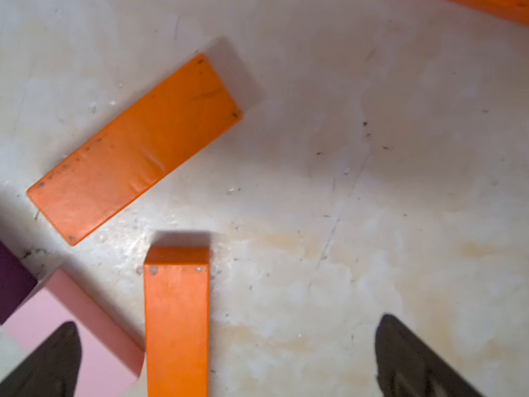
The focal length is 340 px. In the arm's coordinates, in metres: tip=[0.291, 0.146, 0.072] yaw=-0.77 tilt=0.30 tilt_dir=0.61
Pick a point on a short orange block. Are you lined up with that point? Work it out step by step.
Short orange block: pixel (175, 268)
Spot straight below the gripper: (214, 248)
Gap right in the image ≈ -0.017 m
Gap up in the image ≈ -0.004 m
Image right, in the arm's axes = (cos(yaw), sin(yaw)) = (cos(-0.77), sin(-0.77)) = (0.718, -0.696)
Image up, in the arm's axes = (-sin(yaw), cos(yaw)) = (0.696, 0.718)
Move = gap right · image right + gap up · image up = -0.017 · (0.718, -0.696) + (-0.004) · (0.696, 0.718) = (-0.015, 0.009) m
New position = tip + move = (0.291, 0.146) + (-0.015, 0.009) = (0.276, 0.155) m
Length of the move = √((-0.015)² + 0.009²) = 0.017 m
Lined up (within 0.02 m)? 0.017 < 0.02, so yes
